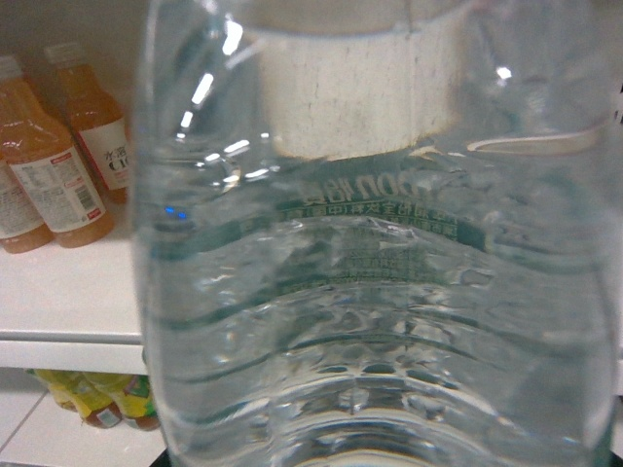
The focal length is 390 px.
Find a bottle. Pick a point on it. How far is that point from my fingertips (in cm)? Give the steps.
Where the fingertips would meet: pixel (353, 329), depth ≈ 10.1 cm
Bottle: pixel (40, 153), depth ≈ 39.7 cm
Forward = object depth - fingertip depth = 39.7 - 10.1 = 29.6 cm
Right of the fingertips ≈ -29.6 cm
Down from the fingertips ≈ -11.4 cm
Total distance = sqrt(forward^2 + right^2 + down^2) = sqrt(29.6^2 + (-29.6)^2 + (-11.4)^2) = 43.4 cm
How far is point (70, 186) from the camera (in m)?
0.42
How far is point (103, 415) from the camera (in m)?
0.58
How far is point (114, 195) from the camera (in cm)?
51.9
